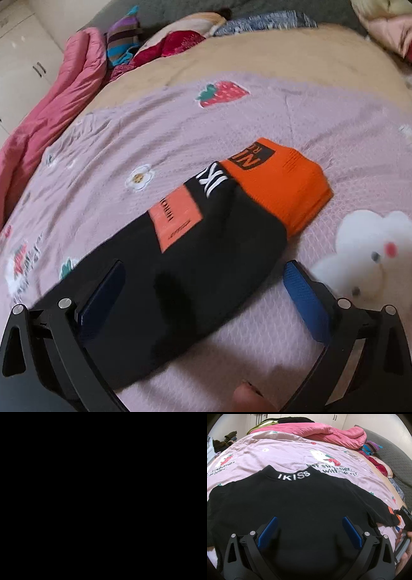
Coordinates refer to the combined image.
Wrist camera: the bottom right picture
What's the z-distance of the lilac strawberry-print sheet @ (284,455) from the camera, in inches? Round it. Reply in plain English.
The range from the camera to the lilac strawberry-print sheet @ (284,455) is 11 in.
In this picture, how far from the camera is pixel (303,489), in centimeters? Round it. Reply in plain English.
The estimated depth of pixel (303,489) from the camera is 18 cm.
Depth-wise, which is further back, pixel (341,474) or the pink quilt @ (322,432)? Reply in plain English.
In this photo, of pixel (341,474) and the pink quilt @ (322,432), the more distant one is the pink quilt @ (322,432).
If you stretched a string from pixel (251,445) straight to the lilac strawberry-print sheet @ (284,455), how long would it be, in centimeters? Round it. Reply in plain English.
Taking depth into account, pixel (251,445) and the lilac strawberry-print sheet @ (284,455) are 26 cm apart.
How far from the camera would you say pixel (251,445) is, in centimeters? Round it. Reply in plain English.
From where the picture was taken, pixel (251,445) is about 29 cm away.
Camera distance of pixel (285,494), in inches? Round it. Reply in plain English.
Pixel (285,494) appears at a camera distance of 6 in.
